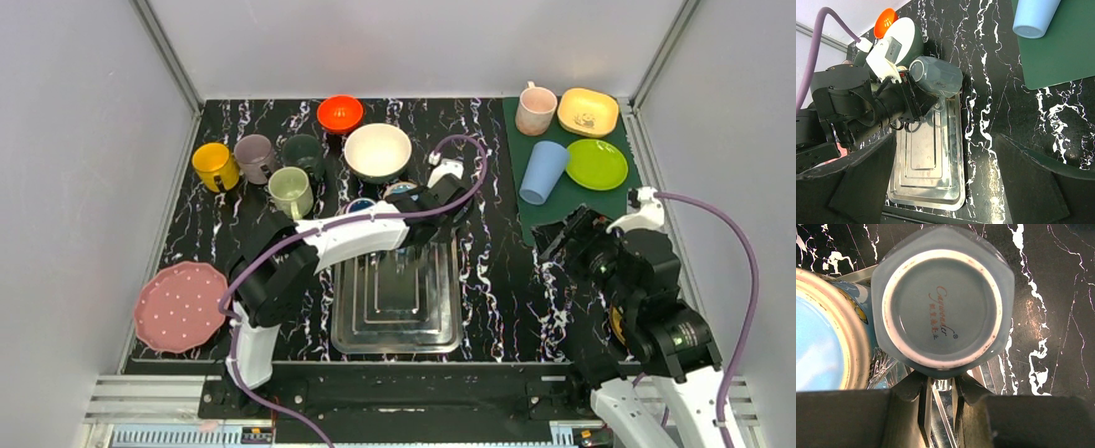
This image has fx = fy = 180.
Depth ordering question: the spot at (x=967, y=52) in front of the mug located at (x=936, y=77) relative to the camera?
No.
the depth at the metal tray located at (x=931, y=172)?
Somewhere near 456 mm.
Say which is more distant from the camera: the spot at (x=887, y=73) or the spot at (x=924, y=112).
The spot at (x=924, y=112) lies farther out.
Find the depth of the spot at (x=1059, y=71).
Its depth is about 334 mm.
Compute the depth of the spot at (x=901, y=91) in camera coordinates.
It's about 328 mm away.
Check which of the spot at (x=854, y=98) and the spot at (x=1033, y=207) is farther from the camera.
That's the spot at (x=854, y=98).
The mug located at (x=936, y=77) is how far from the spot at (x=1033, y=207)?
Around 322 mm, point to point.
